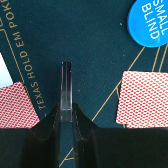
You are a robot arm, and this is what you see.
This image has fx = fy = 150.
the blue SMALL BLIND disc at column 156, row 19 distance to camera (cm): 13.7
the blue SMALL BLIND disc at column 156, row 19 lateral position vs fingertips (cm; use signs: + is right): +8.2
